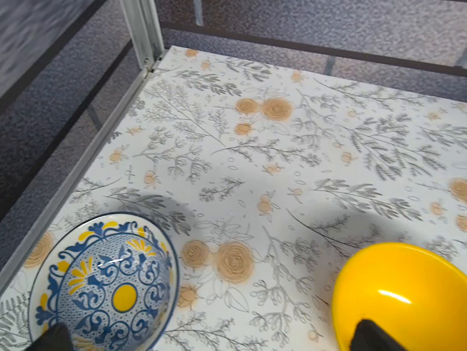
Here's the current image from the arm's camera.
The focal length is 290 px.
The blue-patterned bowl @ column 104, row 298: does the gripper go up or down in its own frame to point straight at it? Shift down.
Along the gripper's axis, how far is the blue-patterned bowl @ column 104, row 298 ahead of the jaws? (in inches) Still 5.2 in.
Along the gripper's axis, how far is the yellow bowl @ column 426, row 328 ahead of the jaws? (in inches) Still 3.6 in.
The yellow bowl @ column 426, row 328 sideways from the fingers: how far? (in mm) Close to 176 mm to the right.
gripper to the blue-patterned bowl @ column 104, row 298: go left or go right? Easy: left.
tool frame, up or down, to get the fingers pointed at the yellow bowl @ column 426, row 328 It's down.
